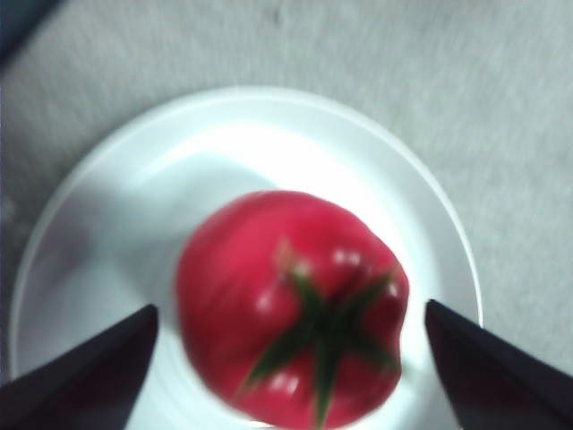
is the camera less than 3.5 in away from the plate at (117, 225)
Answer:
nope
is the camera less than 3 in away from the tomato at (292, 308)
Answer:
nope
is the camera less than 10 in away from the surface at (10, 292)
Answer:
yep
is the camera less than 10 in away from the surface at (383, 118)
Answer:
yep
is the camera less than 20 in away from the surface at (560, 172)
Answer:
yep
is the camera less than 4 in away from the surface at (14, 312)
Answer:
nope
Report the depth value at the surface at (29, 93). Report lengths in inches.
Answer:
6.7 in
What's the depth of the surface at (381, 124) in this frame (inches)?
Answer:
8.2 in
